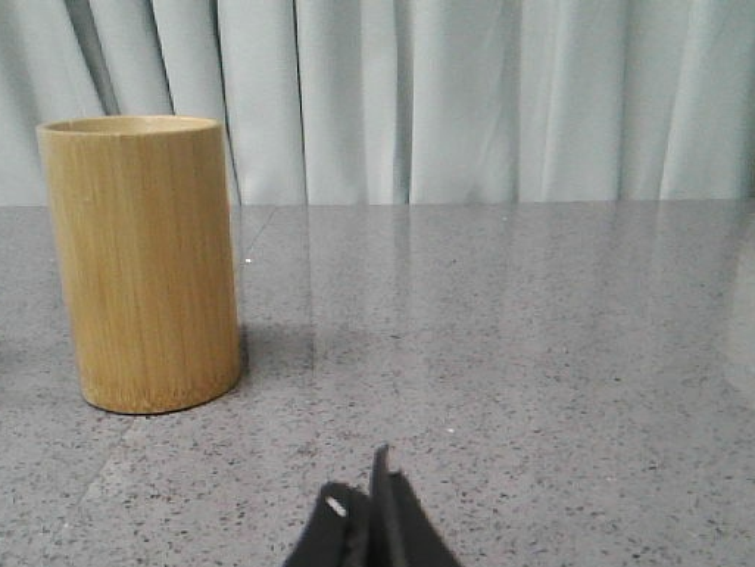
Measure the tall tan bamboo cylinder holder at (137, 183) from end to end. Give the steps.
Actual span ≈ 14.8 cm
Endpoints: (128, 116), (153, 411)
Span in pixels = √((153 − 128)² + (411 − 116)²) = 296 px
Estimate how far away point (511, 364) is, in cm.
39.2
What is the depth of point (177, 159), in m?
0.31
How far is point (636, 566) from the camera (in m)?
0.24
